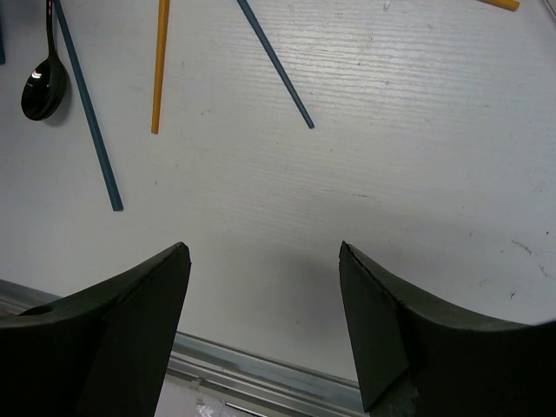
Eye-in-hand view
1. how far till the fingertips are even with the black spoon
17.2 centimeters.
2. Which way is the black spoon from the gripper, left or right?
Left.
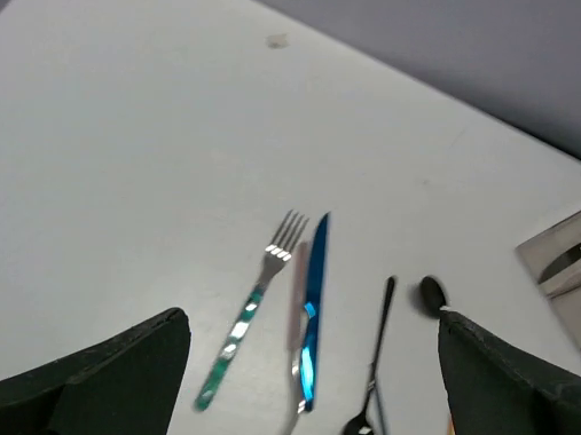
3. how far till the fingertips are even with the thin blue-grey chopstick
10.7 centimeters.
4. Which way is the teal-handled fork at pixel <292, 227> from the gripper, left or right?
Left.
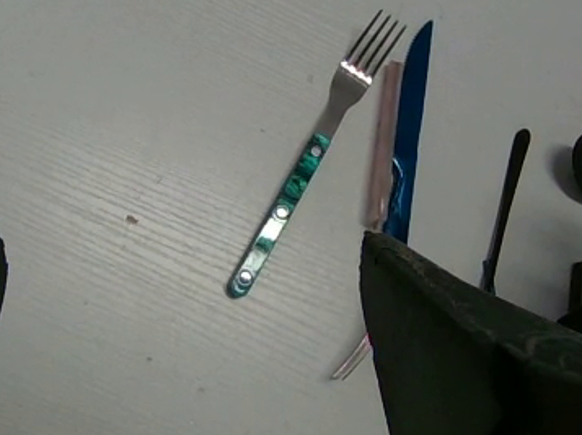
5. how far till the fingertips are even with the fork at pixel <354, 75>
24.3 centimeters.
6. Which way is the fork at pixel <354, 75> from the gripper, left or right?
Right.
